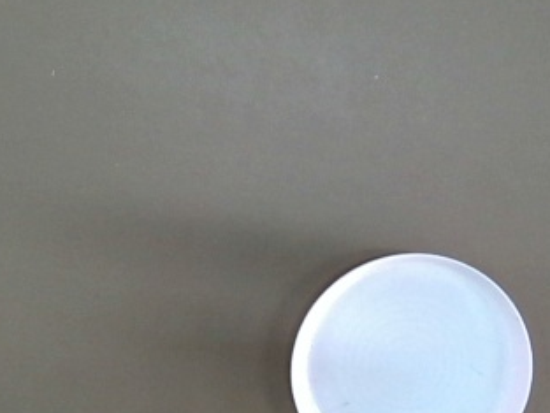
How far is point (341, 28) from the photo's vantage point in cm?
50.9

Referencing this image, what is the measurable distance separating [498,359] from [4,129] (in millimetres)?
417

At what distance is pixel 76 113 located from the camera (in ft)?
1.698

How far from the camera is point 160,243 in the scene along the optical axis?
1.723 ft

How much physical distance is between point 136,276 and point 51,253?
0.067 metres

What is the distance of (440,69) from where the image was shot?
51.0cm

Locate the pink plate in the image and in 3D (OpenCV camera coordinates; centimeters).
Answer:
[413, 368], at (10.9, 12.7, 52.4)

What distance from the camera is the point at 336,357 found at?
1.720 feet

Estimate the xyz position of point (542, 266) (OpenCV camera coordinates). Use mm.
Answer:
(208, 47, 521)

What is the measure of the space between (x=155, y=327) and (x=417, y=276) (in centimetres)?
20.7

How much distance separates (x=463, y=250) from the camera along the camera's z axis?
20.52 inches

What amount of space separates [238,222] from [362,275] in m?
0.103

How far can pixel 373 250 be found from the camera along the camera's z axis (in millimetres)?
523

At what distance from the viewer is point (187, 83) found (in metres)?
0.514

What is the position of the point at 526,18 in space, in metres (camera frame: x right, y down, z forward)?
(0.187, -0.140, 0.505)
